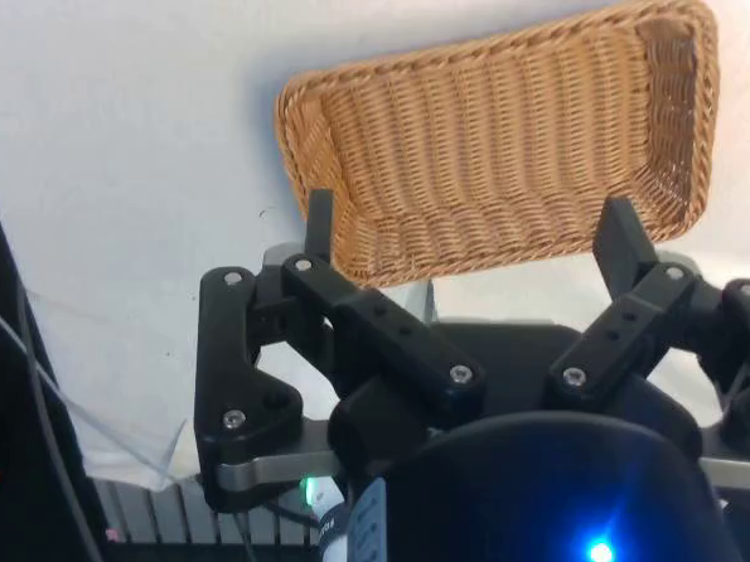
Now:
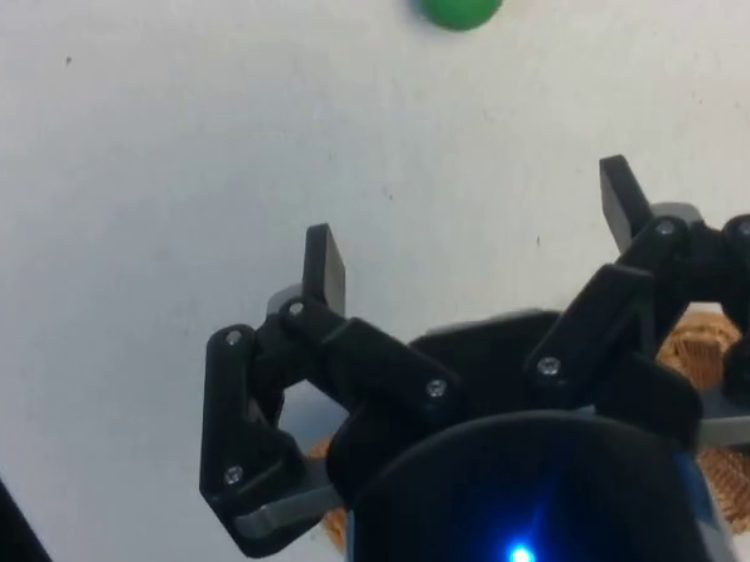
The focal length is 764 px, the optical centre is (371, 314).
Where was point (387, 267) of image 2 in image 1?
out of view
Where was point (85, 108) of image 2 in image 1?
out of view
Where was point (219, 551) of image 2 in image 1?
[166, 213]
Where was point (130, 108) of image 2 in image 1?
out of view
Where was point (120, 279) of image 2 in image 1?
out of view
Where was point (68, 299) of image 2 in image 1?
out of view
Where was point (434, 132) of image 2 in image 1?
out of view
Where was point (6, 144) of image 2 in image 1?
out of view
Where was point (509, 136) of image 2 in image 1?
out of view
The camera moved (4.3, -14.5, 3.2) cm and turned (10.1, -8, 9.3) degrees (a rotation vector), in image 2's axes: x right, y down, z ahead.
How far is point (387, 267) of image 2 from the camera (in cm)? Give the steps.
Match in image 1: out of view, so can't triangulate
Depth ≈ 48.7 cm
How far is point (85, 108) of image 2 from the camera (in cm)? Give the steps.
Match in image 1: out of view, so can't triangulate
Depth ≈ 42.8 cm
